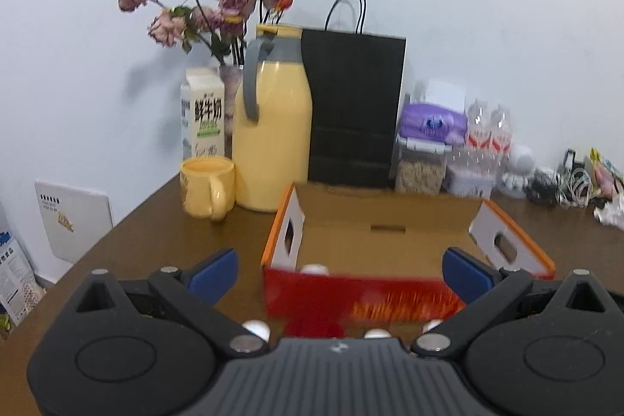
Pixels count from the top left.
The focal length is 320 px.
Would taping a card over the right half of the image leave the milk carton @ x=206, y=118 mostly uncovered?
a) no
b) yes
b

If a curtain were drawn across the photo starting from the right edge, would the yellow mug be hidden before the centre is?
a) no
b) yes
a

